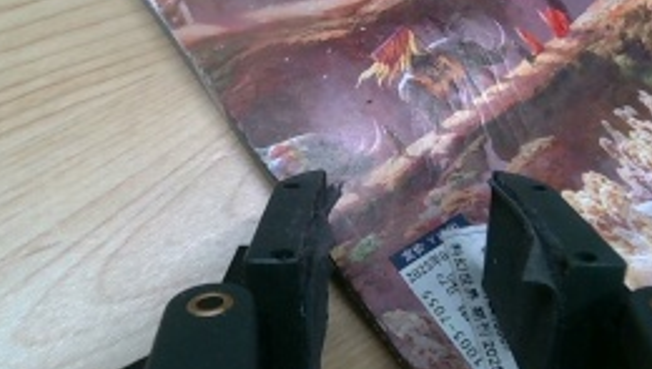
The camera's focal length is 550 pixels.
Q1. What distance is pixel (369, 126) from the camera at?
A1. 110 mm.

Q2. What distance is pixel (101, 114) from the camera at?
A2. 130 mm.

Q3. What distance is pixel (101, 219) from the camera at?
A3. 116 mm.

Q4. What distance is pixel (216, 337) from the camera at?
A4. 62 mm.

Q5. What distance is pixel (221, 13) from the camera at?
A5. 131 mm.

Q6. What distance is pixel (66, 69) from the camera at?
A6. 136 mm.

